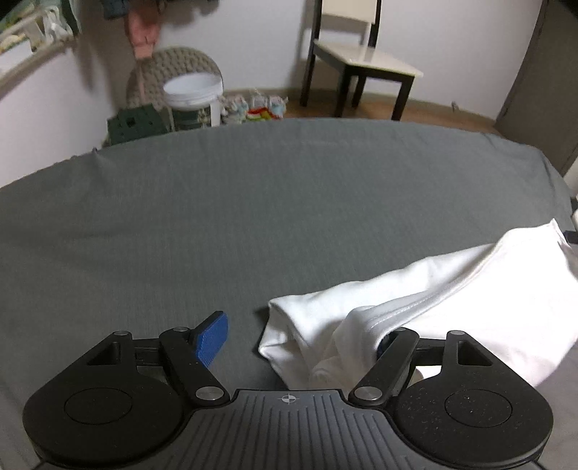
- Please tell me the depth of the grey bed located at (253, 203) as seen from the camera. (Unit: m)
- From the viewpoint of this photo, the grey bed located at (253, 203) is 0.25 metres away.
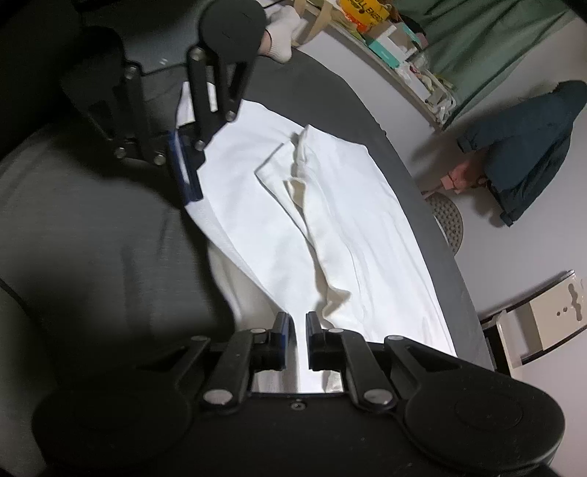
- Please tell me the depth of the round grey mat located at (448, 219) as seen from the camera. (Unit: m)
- From the viewpoint of this photo, the round grey mat located at (448, 219) is 1.50 metres away.
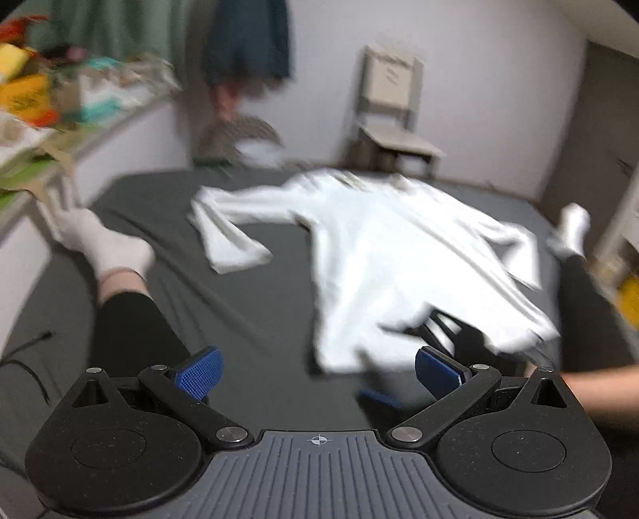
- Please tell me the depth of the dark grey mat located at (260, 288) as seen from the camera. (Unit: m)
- From the viewpoint of this photo, the dark grey mat located at (260, 288) is 0.46 metres away.
